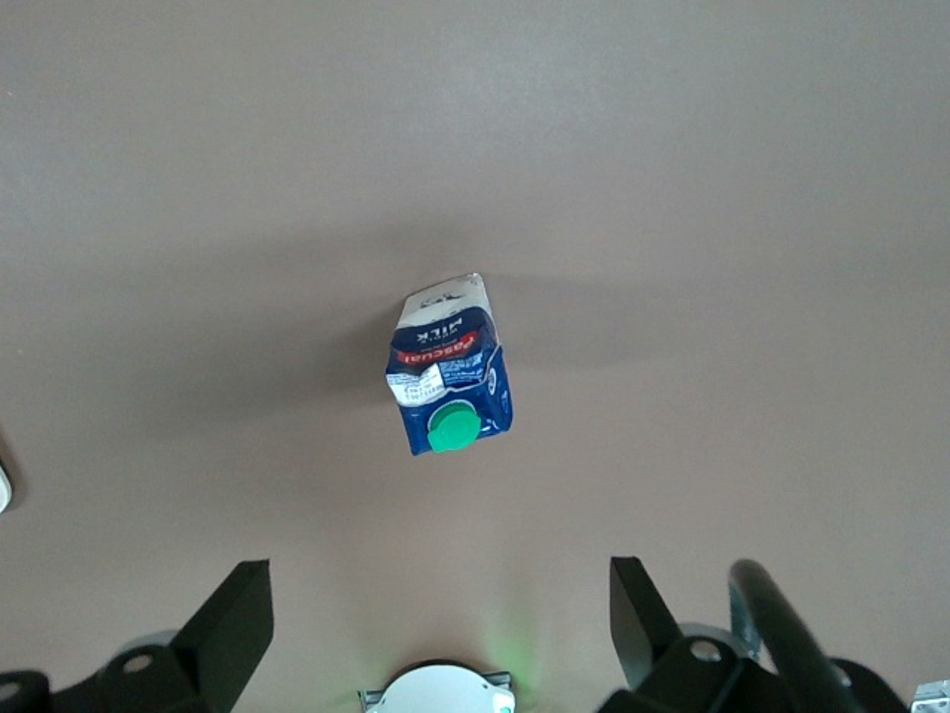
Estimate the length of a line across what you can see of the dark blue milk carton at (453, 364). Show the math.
Physical size ≈ 7.8 cm
Opposite edges: (389, 382), (502, 351)
Size in the image = √((502 - 389)² + (382 - 351)²) = 117 px
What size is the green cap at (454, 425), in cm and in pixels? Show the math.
Physical size ≈ 3.2 cm
Opposite edges: (430, 429), (480, 422)
Size in the image = √((480 - 430)² + (429 - 422)²) = 50 px
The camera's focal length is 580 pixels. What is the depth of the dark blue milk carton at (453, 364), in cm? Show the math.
Distance from the camera = focal length · physical size / size in the image = 580 · 7.8 / 117 = 38.7 cm
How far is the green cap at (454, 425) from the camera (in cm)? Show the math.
Distance from the camera = focal length · physical size / size in the image = 580 · 3.2 / 50 = 37.1 cm
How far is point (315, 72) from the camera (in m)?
0.470
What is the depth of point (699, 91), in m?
0.494
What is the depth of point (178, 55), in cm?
46.0
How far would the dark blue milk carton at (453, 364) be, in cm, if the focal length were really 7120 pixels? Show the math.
Distance from the camera = focal length · physical size / size in the image = 7120 · 7.8 / 117 = 474.7 cm
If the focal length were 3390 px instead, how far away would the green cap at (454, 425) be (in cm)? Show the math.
Distance from the camera = focal length · physical size / size in the image = 3390 · 3.2 / 50 = 217.0 cm
